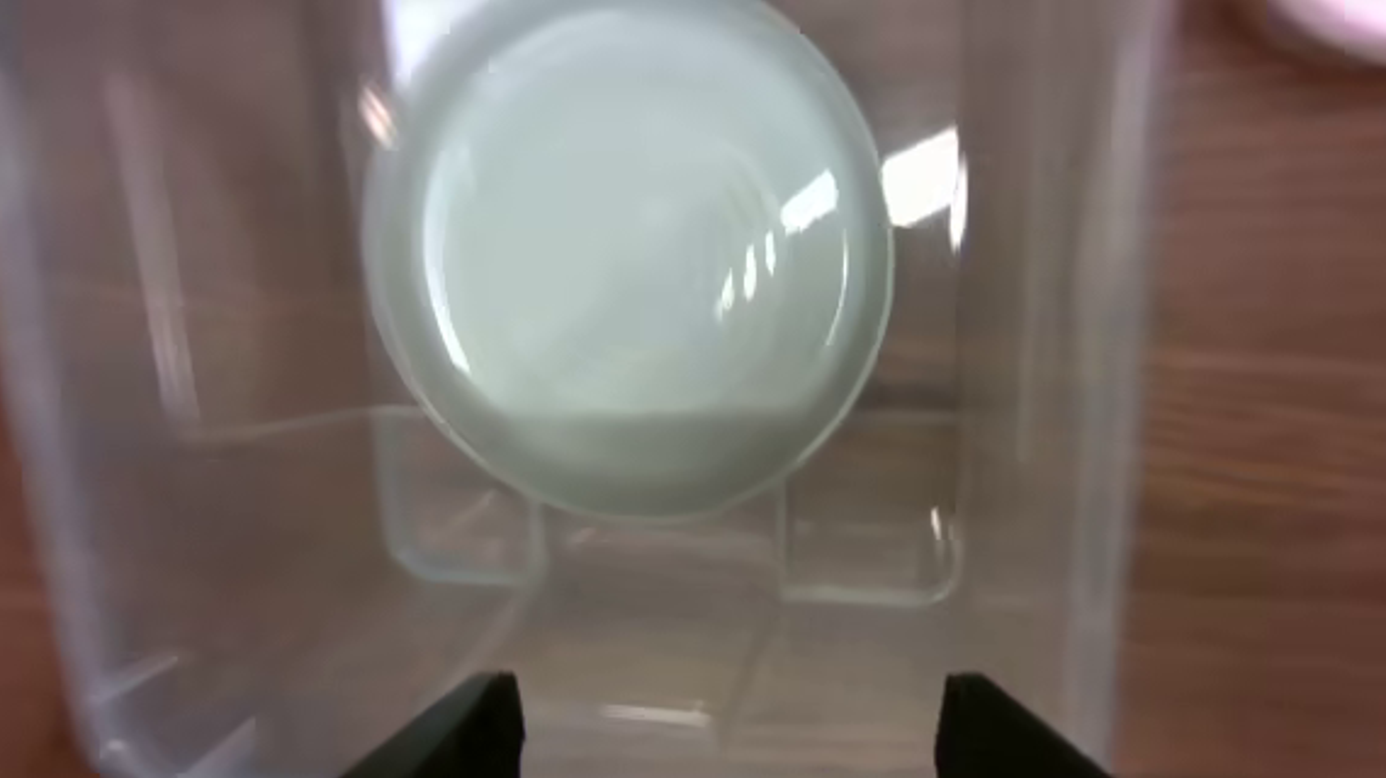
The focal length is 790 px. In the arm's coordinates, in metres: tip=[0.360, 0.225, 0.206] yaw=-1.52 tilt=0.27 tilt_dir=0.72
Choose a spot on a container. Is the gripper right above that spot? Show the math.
Container: pixel (1088, 361)
Going straight down, the gripper lands at: (811, 407)
Error right in the image ≈ 0.098 m
Error up in the image ≈ 0.018 m
Image right, in the arm's axes = (cos(yaw), sin(yaw)) = (cos(-1.52), sin(-1.52)) = (0.051, -0.999)
Image up, in the arm's axes = (-sin(yaw), cos(yaw)) = (0.999, 0.051)
Move = error right × image right + error up × image up = 0.098 × (0.051, -0.999) + 0.018 × (0.999, 0.051) = (0.023, -0.097) m
New position = tip + move = (0.360, 0.225) + (0.023, -0.097) = (0.383, 0.128) m
Length of the move = √(0.023² + (-0.097)²) = 0.100 m
Lined up (within 0.02 m)? 0.100 ≥ 0.02, so no
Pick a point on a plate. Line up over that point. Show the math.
Plate: pixel (626, 263)
Going straight down, the gripper lands at: (811, 407)
Error right in the image ≈ -0.070 m
Error up in the image ≈ 0.051 m
Image right, in the arm's axes = (cos(yaw), sin(yaw)) = (cos(-1.52), sin(-1.52)) = (0.051, -0.999)
Image up, in the arm's axes = (-sin(yaw), cos(yaw)) = (0.999, 0.051)
Move = error right × image right + error up × image up = -0.070 × (0.051, -0.999) + 0.051 × (0.999, 0.051) = (0.047, 0.073) m
New position = tip + move = (0.360, 0.225) + (0.047, 0.073) = (0.407, 0.298) m
Length of the move = √(0.047² + 0.073²) = 0.087 m
Lined up before the move (within 0.02 m)? 0.087 ≥ 0.02, so no
